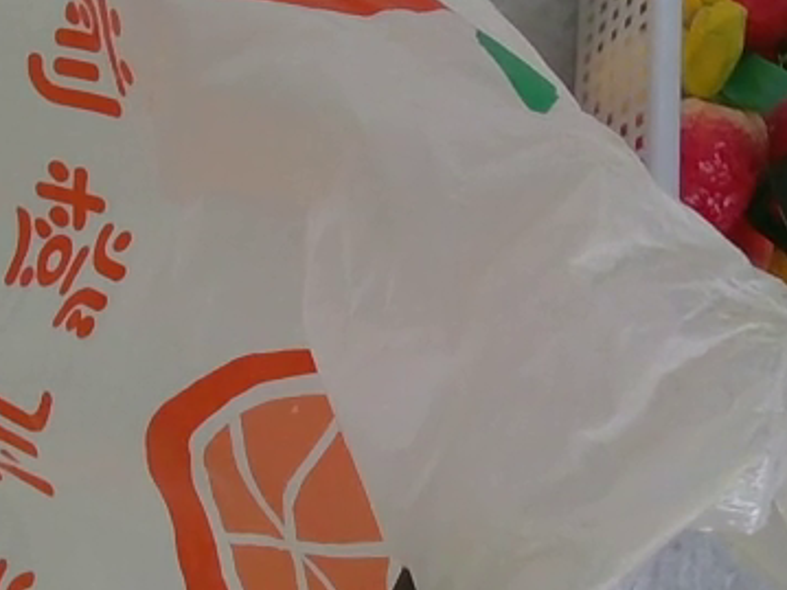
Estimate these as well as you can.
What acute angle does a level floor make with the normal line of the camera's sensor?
~61°.
